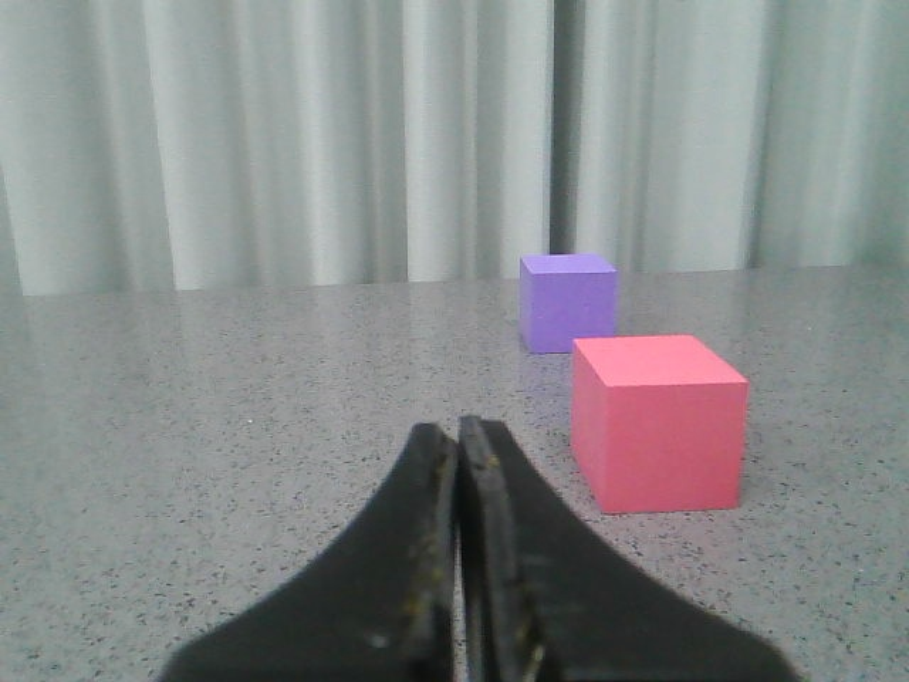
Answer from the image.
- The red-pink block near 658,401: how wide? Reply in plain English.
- The width across the red-pink block near 658,401 works out to 8 cm.
